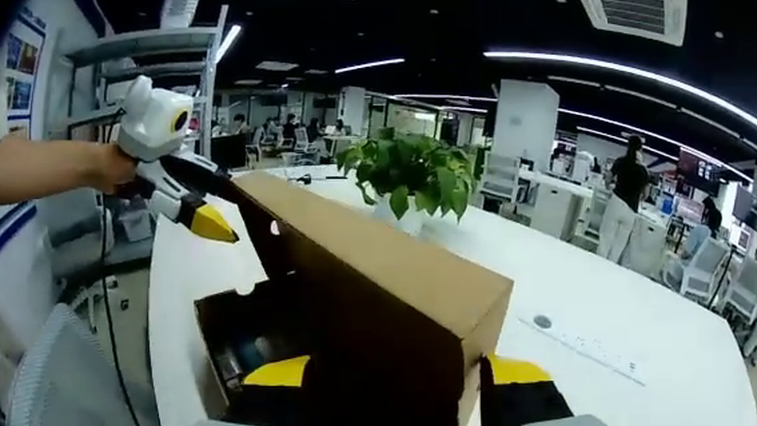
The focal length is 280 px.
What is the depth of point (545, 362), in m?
0.366
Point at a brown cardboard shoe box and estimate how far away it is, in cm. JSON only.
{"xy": [234, 349], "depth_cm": 29.3}
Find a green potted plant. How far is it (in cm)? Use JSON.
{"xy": [414, 175], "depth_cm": 66.6}
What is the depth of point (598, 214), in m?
2.336
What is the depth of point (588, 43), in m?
2.326
